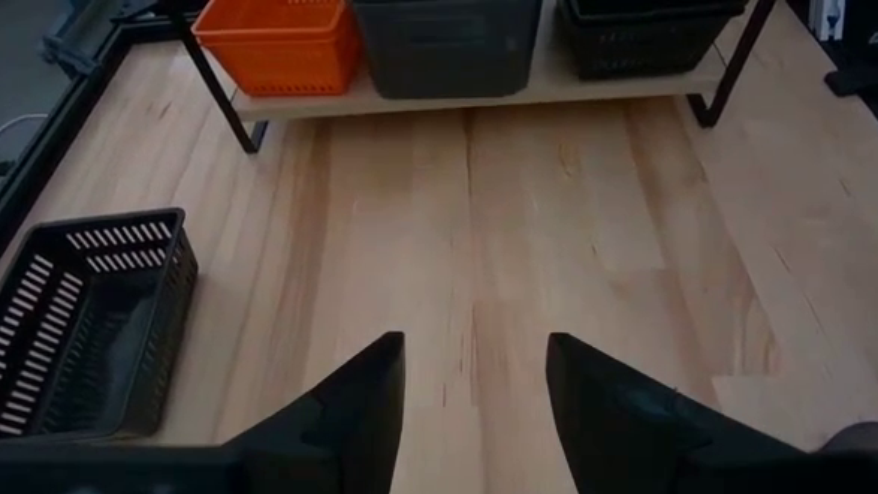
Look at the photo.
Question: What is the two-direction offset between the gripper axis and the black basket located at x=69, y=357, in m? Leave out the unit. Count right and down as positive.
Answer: (-0.272, 0.114)

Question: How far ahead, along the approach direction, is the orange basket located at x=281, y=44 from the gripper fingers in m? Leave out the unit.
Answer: 0.295

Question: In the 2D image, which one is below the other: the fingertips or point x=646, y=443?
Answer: point x=646, y=443

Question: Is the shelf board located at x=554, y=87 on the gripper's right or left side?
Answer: right

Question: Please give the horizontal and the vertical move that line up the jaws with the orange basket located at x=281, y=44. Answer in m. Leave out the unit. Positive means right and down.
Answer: (-0.128, -0.094)

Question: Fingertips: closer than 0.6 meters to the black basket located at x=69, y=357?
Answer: yep

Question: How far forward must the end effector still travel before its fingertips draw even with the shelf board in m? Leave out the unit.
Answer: 0.315

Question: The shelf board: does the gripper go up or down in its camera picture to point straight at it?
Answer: up

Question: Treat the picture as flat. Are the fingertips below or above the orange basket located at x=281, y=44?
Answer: below

